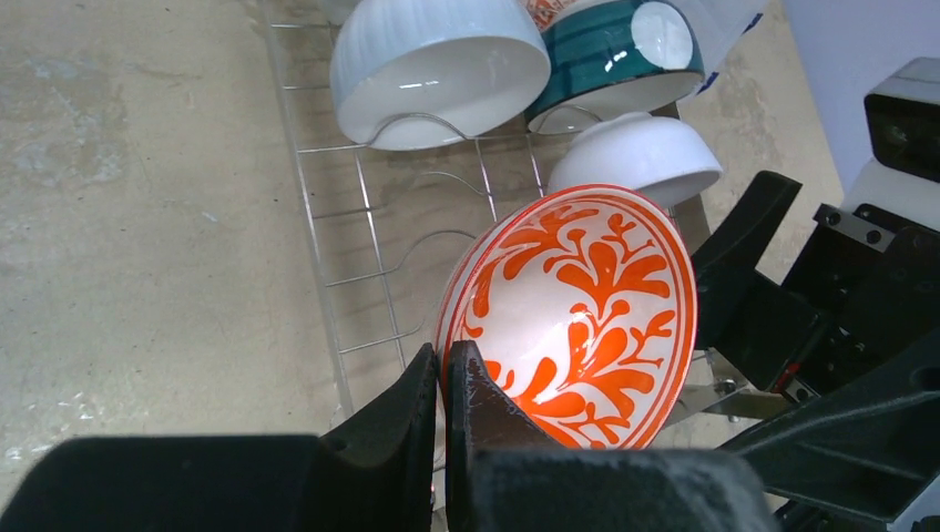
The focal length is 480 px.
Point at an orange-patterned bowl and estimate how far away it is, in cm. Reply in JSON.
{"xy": [569, 298], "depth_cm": 19.3}
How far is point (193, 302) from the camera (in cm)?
27.3
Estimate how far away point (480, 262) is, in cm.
14.3
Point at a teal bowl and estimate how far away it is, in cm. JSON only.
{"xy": [624, 55], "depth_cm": 26.0}
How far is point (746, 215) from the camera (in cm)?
23.9
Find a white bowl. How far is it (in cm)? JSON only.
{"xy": [439, 58], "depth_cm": 22.0}
